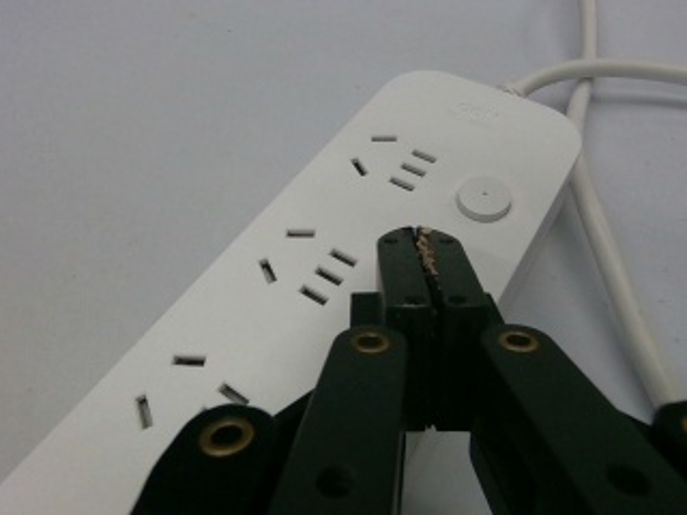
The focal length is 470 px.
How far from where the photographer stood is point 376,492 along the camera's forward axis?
4.8 cm

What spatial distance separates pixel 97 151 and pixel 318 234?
0.423 feet

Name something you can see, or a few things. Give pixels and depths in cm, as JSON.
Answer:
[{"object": "strip", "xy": [273, 299], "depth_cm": 11.4}, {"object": "round button", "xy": [484, 198], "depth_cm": 12.3}]

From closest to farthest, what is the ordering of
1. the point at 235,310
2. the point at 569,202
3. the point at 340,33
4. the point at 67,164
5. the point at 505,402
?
1. the point at 505,402
2. the point at 235,310
3. the point at 569,202
4. the point at 67,164
5. the point at 340,33

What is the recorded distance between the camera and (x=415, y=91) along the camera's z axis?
0.154 meters

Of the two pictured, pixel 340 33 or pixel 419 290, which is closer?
pixel 419 290

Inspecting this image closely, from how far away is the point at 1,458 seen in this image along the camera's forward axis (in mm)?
131

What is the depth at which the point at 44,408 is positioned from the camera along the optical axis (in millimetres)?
137

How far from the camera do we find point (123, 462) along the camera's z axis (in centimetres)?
9.5

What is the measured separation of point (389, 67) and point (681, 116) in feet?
0.410

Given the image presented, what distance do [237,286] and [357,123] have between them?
6.6 cm

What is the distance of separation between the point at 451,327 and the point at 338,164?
0.249 feet

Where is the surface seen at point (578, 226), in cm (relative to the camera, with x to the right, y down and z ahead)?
(8.0, -1.1, 15.4)

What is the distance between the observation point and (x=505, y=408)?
6.3 cm

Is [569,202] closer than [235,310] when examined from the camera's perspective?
No

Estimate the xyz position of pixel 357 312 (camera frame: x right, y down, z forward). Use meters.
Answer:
(0.003, 0.011, 0.092)

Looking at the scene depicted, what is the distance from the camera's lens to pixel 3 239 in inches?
6.98

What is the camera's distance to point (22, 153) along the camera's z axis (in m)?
0.205
